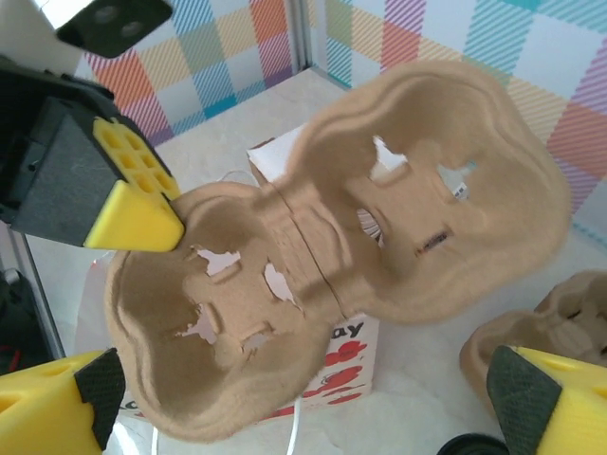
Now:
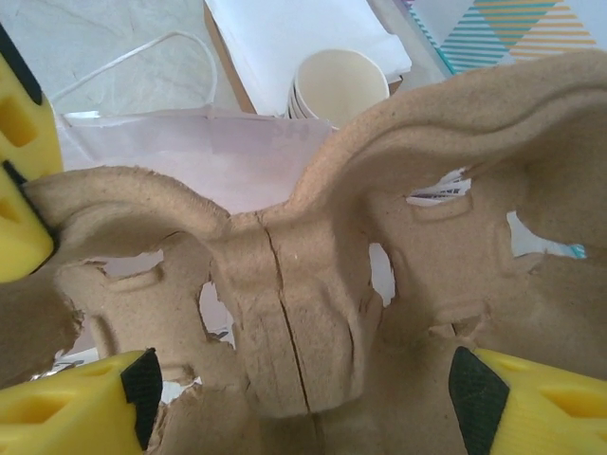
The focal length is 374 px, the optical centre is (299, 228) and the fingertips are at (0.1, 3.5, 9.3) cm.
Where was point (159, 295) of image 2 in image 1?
[241, 279]
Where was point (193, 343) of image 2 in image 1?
[267, 306]
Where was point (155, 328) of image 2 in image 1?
[242, 302]
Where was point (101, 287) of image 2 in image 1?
[208, 285]
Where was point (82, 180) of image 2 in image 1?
[193, 192]
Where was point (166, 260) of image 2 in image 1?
[242, 257]
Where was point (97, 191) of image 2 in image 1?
[200, 194]
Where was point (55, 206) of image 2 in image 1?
[183, 207]
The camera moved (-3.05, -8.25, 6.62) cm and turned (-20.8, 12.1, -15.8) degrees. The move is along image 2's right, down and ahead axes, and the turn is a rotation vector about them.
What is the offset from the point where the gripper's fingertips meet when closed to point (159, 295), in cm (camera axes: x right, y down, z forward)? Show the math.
Match in image 1: (241, 279)
Lens distortion: small
Corrected for the turn = (241, 279) rotated by (20.8, -12.1, 15.8) degrees = (160, 110)
Parallax in y = 110 - 295 = -185 px
Pixels from centre = 110 - 228 = -118 px
Depth = (focal length * move down - pixels from centre * move ahead) / parallax = (374 * (-8.25) - (-118) * 6.62) / (-185) = (-3085.5 - (-781.16)) / (-185) = -2304.34 / (-185) = 12.5 cm
Right of the camera = (x - centre x) * depth / focal length = (159 - 299) * 12.5 / 374 = -4.7 cm
Down from the camera = (y - centre y) * depth / focal length = (295 - 228) * 12.5 / 374 = 2.2 cm
From the fingertips = (right, down, depth) - fingertips = (-4.7, 2.2, 12.5) - (0.1, 3.5, 9.3) = (-4.8, -1.3, 3.2) cm
If I closed now, would that point be between the fingertips? no
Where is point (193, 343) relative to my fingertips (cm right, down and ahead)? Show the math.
Match in image 1: (267, 306)
Lens distortion: small
Corrected for the turn = (267, 306) rotated by (20.8, -12.1, 15.8) degrees = (183, 147)
Parallax in y = 147 - 343 = -196 px
Pixels from centre = 147 - 228 = -81 px
Depth = (focal length * move down - pixels from centre * move ahead) / parallax = (374 * (-8.25) - (-81) * 6.62) / (-196) = (-3085.5 - (-536.22)) / (-196) = -2549.28 / (-196) = 13.0 cm
Right of the camera = (x - centre x) * depth / focal length = (193 - 299) * 13.0 / 374 = -3.7 cm
Down from the camera = (y - centre y) * depth / focal length = (343 - 228) * 13.0 / 374 = 4.0 cm
From the fingertips = (right, down, depth) - fingertips = (-3.7, 4.0, 13.0) - (0.1, 3.5, 9.3) = (-3.8, 0.5, 3.7) cm
If I closed now, would that point be between the fingertips? no
